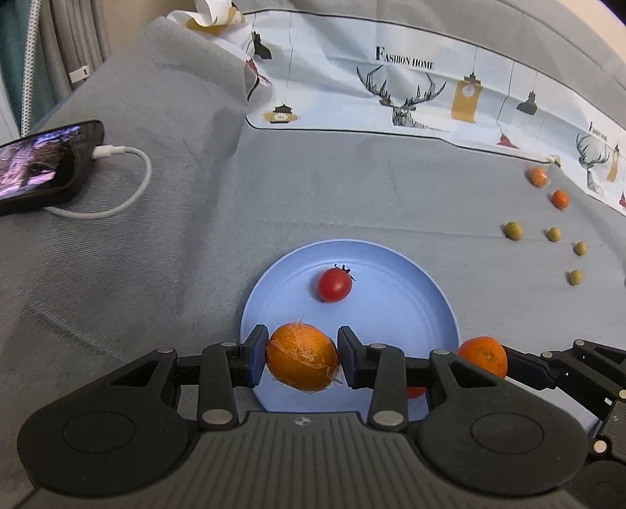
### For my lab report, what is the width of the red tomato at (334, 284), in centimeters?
3.7 cm

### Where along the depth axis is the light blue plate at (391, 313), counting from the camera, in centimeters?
27.3 cm

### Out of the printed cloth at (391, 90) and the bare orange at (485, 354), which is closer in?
the bare orange

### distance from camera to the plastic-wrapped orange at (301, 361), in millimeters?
122 mm

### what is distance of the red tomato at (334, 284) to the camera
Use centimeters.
26.6 cm

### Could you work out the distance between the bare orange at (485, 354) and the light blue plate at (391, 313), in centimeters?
13.5 cm

